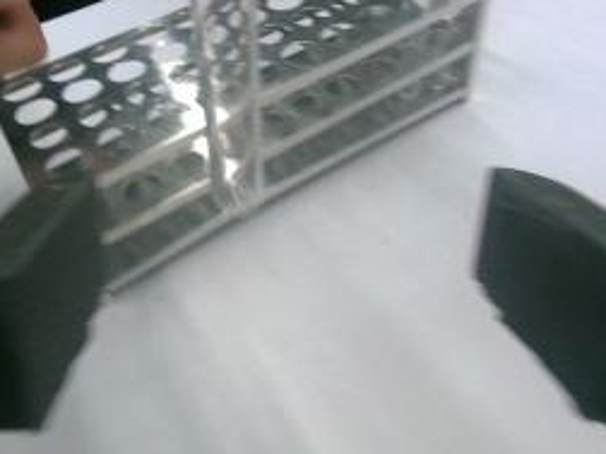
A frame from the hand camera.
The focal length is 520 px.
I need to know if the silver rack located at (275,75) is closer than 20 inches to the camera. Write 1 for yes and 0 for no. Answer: 1
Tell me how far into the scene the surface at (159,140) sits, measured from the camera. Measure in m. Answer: 0.209 metres
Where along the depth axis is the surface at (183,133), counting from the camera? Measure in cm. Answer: 21.1 centimetres
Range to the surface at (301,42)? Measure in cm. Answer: 24.7 centimetres
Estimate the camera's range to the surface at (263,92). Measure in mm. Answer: 226 millimetres
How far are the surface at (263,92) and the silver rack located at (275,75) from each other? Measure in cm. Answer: 1.2 centimetres
